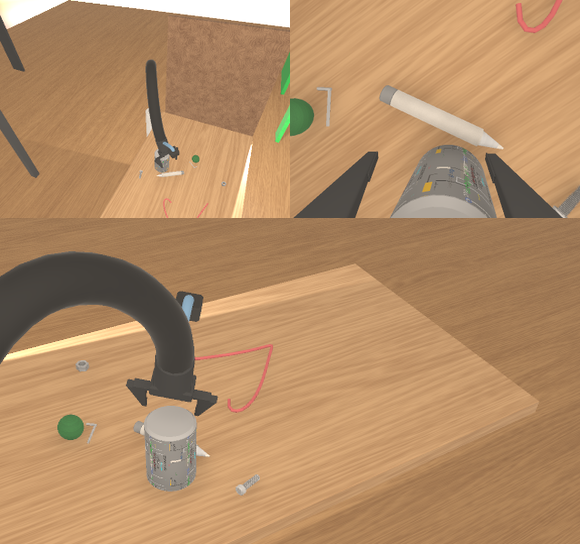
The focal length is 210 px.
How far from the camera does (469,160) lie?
0.649 feet

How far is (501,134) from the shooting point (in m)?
0.224

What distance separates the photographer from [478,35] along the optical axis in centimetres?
21.4

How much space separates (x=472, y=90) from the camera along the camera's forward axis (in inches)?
8.72

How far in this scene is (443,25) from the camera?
217 millimetres

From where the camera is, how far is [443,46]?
0.720 feet

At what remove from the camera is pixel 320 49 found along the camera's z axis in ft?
0.775

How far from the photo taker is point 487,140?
0.691ft

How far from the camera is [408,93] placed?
0.230 m
